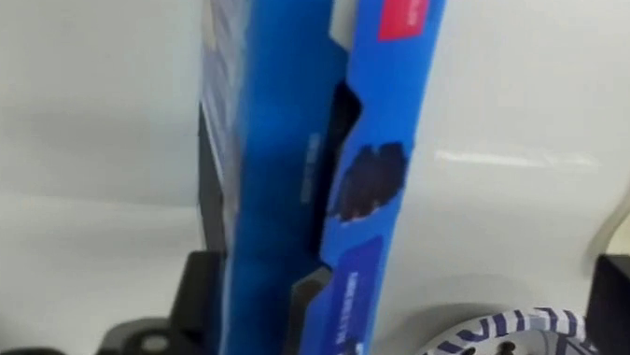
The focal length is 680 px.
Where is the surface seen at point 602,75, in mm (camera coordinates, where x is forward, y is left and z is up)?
(340, -137, 49)

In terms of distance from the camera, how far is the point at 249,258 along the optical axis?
0.543 feet

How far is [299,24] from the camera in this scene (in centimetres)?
13.9

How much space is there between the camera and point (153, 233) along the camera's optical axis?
0.32 m

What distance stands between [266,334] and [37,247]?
175 mm

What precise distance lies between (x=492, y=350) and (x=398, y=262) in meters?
0.10

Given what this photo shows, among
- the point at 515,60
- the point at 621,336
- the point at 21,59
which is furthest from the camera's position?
the point at 515,60

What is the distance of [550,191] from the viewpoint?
1.206 feet

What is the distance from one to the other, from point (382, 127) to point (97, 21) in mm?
164

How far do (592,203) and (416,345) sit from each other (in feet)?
0.41

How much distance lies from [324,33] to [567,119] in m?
0.24

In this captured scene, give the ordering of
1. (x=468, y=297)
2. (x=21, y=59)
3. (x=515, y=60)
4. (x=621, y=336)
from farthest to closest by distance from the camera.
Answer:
(x=468, y=297) → (x=515, y=60) → (x=21, y=59) → (x=621, y=336)

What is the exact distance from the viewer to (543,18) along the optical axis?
1.039 ft

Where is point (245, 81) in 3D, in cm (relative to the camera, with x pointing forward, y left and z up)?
(14.6, 1.5, 2.0)

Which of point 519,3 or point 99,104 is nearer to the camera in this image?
point 99,104

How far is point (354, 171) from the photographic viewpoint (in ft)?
0.48

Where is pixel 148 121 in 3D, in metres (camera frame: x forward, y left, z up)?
(0.292, 0.072, 0.024)

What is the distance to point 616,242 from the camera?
1.279 feet

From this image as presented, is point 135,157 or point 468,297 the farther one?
point 468,297

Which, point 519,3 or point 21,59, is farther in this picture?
point 519,3

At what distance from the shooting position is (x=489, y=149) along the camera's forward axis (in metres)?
0.34

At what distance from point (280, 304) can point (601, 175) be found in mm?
256

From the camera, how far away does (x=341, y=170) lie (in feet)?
0.48
